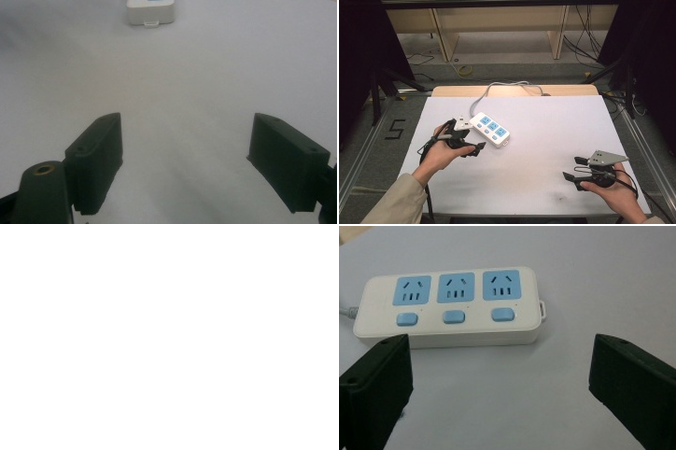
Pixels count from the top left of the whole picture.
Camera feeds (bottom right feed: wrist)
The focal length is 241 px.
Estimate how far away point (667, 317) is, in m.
0.227
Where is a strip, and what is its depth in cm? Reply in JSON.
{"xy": [449, 305], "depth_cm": 21.4}
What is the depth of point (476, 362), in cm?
21.9
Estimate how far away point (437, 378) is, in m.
0.215
